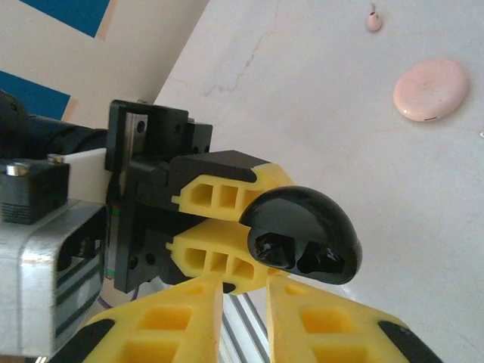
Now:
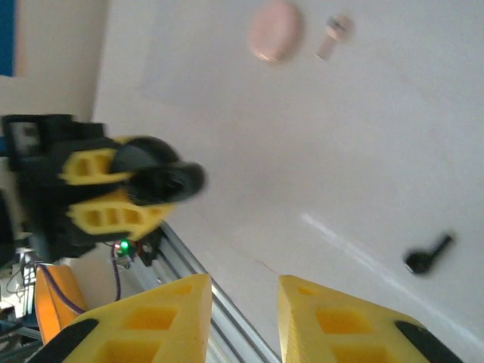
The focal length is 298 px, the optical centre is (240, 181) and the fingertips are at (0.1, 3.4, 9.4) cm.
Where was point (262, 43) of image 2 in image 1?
[410, 98]
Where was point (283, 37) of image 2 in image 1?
[444, 100]
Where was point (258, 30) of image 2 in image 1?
[410, 83]
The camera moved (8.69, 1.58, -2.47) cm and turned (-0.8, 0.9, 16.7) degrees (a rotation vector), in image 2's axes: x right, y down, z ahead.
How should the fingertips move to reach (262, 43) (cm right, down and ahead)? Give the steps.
In image 1: (410, 98)
Lens distortion: small
Corrected for the turn = (410, 98) rotated by (0.8, -0.9, -16.7) degrees = (373, 50)
Disparity in x = 373 - 262 = 111 px
Pixels from centre = 373 - 240 = 133 px
Depth = (focal length * move right - pixels from centre * move ahead) / disparity = (298 * 8.69 - 133 * (-2.47)) / 111 = (2589.62 - (-328.51)) / 111 = 2918.13 / 111 = 26.3 cm
Right of the camera = (x - centre x) * depth / focal length = (262 - 240) * 26.3 / 298 = 1.9 cm
Down from the camera = (y - centre y) * depth / focal length = (43 - 181) * 26.3 / 298 = -12.2 cm
Offset = (right, down, depth) - fingertips = (1.9, -12.2, 26.3) - (0.1, 3.4, 9.4) = (1.8, -15.6, 16.9) cm
Between the fingers? no
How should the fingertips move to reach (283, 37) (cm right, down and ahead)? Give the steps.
In image 1: (444, 100)
Lens distortion: small
Corrected for the turn = (444, 100) rotated by (0.8, -0.9, -16.7) degrees = (406, 42)
Disparity in x = 406 - 283 = 123 px
Pixels from centre = 406 - 240 = 166 px
Depth = (focal length * move right - pixels from centre * move ahead) / disparity = (298 * 8.69 - 166 * (-2.47)) / 123 = (2589.62 - (-410.02)) / 123 = 2999.64 / 123 = 24.4 cm
Right of the camera = (x - centre x) * depth / focal length = (283 - 240) * 24.4 / 298 = 3.5 cm
Down from the camera = (y - centre y) * depth / focal length = (37 - 181) * 24.4 / 298 = -11.8 cm
Offset = (right, down, depth) - fingertips = (3.5, -11.8, 24.4) - (0.1, 3.4, 9.4) = (3.4, -15.2, 15.0) cm
Between the fingers? no
